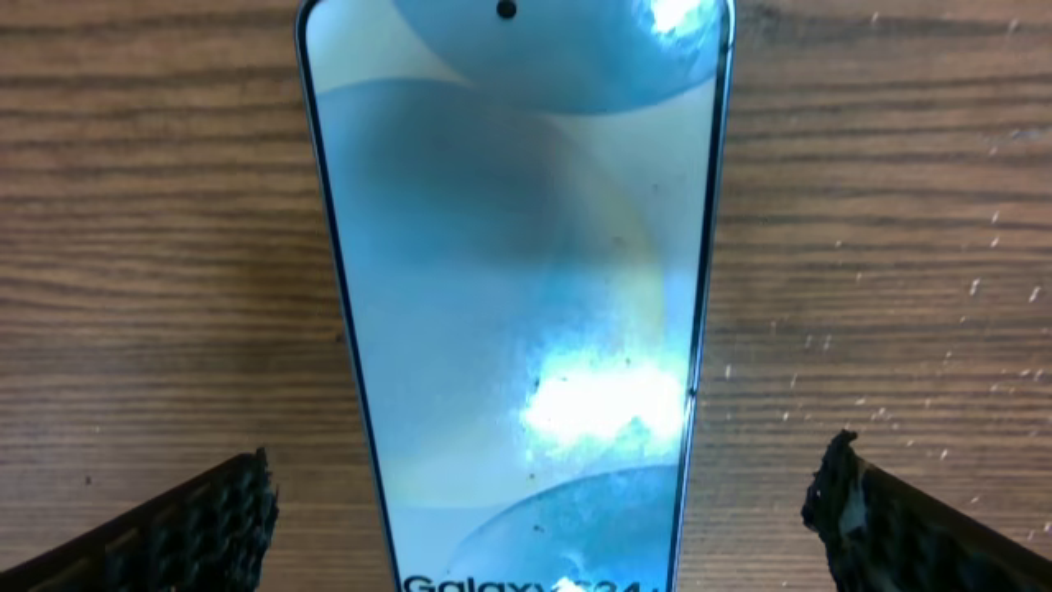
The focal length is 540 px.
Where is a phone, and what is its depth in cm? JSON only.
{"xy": [516, 120], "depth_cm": 9.5}
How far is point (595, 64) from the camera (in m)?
0.09
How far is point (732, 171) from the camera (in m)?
0.11
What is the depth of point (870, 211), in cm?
10.8
